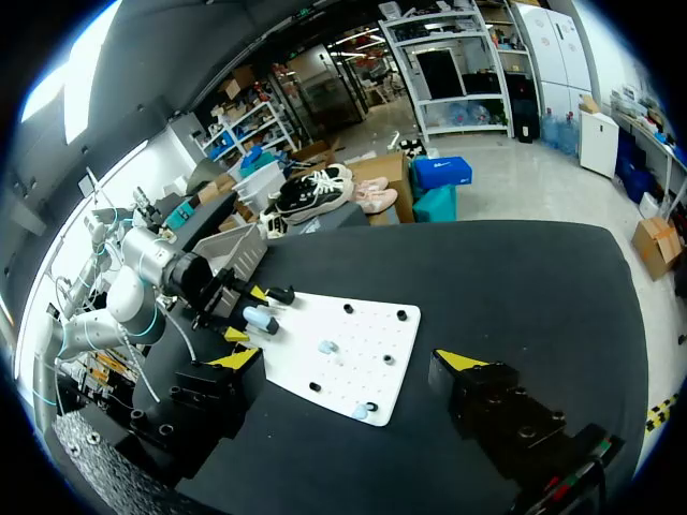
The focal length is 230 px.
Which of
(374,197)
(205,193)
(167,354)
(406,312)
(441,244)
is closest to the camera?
(406,312)

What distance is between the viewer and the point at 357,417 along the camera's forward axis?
0.216 meters

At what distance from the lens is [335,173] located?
83.5cm

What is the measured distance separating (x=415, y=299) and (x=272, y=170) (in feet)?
6.133

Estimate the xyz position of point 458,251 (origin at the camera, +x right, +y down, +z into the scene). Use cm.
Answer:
(17.3, -2.8, 32.5)

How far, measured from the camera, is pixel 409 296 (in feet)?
1.017

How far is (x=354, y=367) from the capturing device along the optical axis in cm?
26.3

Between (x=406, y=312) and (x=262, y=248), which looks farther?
(x=262, y=248)

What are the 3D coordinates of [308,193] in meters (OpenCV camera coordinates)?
(-0.143, -0.274, 0.780)

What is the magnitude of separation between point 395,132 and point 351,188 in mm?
3135

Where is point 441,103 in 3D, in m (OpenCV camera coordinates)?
(1.195, -2.124, 2.140)

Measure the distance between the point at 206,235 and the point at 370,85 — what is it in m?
5.316

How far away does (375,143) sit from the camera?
10.080 ft

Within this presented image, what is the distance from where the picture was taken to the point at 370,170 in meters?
1.211

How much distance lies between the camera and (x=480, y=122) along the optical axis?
2.052 metres

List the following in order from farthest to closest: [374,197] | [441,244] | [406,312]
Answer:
[374,197]
[441,244]
[406,312]

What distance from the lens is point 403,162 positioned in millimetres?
1167

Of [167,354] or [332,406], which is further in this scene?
[167,354]

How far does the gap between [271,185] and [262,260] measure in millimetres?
1450

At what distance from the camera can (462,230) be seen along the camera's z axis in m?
0.350

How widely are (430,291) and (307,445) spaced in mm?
267

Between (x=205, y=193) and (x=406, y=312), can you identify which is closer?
(x=406, y=312)

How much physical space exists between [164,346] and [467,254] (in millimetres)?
806
